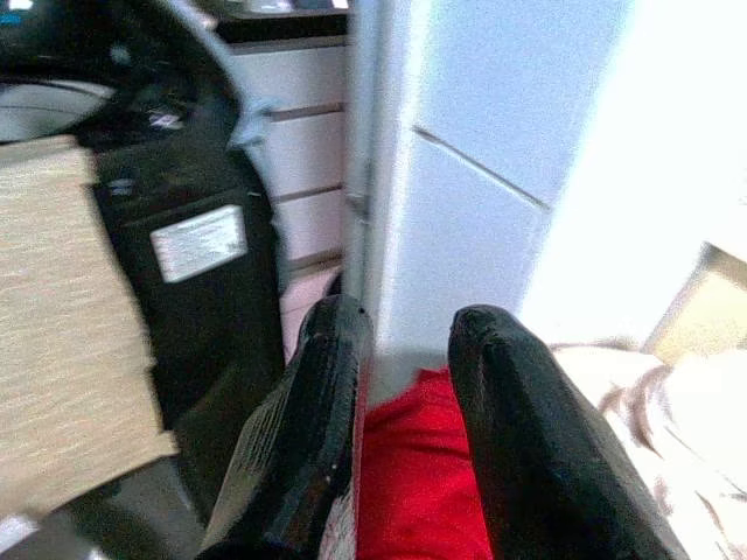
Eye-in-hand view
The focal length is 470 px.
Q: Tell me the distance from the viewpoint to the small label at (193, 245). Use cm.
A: Its depth is about 37.2 centimeters.
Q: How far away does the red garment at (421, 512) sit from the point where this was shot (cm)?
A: Around 21.4 centimeters.
